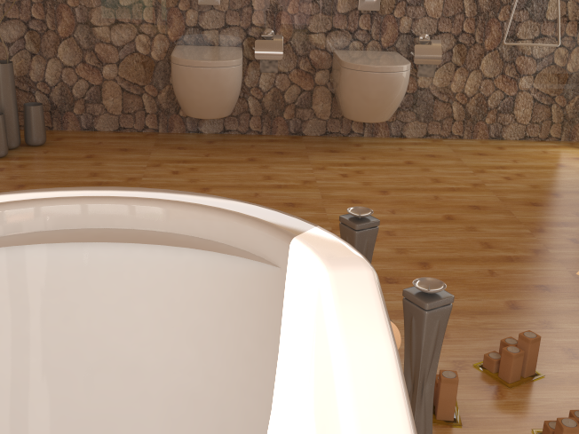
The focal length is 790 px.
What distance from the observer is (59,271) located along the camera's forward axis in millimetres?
1406

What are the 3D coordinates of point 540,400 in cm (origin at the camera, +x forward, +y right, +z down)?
(210, 67, 49)

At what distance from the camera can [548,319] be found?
2540 millimetres

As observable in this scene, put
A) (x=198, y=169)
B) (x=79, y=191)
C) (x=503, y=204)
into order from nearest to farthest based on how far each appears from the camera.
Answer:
1. (x=79, y=191)
2. (x=503, y=204)
3. (x=198, y=169)

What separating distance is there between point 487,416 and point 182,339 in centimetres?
96

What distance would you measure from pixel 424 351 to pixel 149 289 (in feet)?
1.93

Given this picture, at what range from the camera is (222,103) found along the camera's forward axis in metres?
4.09

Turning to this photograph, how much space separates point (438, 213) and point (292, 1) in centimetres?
159

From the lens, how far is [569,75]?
4.57m

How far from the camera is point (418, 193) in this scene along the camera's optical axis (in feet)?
12.1

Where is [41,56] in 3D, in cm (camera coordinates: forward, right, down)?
(433, -137, -89)

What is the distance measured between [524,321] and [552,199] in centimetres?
134

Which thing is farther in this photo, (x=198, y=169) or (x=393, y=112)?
(x=393, y=112)

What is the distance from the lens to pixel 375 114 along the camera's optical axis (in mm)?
4178

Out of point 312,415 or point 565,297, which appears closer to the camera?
point 312,415

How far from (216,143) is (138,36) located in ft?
2.38

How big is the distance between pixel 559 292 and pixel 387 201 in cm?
103

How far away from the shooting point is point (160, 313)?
1434 mm

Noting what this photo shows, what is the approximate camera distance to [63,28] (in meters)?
4.29

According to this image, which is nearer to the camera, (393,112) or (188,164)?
(188,164)

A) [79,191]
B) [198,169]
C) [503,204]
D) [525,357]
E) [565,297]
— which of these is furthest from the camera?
[198,169]

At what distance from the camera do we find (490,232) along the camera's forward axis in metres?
3.26

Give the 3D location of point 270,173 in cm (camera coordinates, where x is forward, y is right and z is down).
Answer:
(390, -9, -22)
